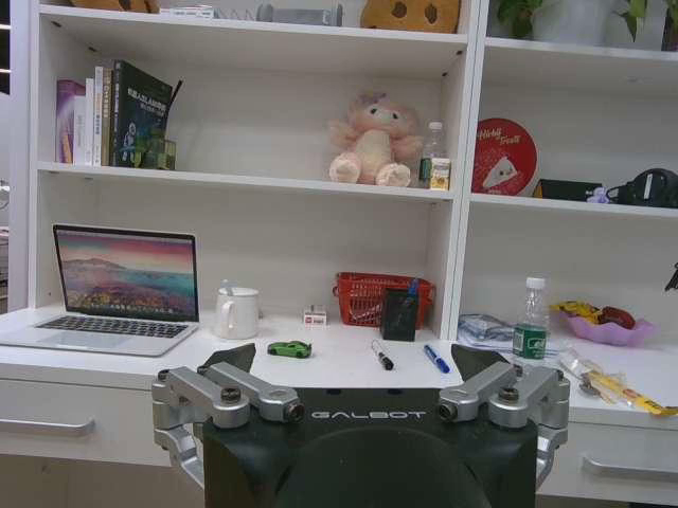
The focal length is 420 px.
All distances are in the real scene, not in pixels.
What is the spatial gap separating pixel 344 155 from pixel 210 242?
471 millimetres

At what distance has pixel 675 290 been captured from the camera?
118.3 cm

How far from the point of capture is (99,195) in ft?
3.866

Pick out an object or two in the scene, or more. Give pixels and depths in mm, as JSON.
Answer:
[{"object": "blue pen", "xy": [436, 359], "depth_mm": 788}, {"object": "black marker", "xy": [381, 356], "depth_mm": 774}, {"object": "red basket", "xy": [372, 296], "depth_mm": 1020}, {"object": "white mug", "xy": [236, 313], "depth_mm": 842}, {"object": "green toy car", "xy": [289, 349], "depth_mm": 764}]

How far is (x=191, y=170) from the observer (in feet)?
3.840

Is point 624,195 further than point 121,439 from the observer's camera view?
Yes

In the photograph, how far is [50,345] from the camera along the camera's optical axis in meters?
0.712

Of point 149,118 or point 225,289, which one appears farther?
point 149,118

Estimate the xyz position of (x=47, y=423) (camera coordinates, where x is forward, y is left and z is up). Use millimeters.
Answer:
(625, 434, -253)

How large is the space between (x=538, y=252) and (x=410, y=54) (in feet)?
2.132

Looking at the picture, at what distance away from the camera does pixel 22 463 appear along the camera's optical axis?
3.303 feet

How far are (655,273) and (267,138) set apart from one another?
3.864 feet

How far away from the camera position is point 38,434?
644 mm

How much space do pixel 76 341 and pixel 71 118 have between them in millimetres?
572

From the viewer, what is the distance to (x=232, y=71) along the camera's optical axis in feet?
3.759

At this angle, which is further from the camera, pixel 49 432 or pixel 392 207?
pixel 392 207

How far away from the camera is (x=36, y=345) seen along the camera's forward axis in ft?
2.330

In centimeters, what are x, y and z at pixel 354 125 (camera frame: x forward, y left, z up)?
(107.5, -5.5, 34.5)
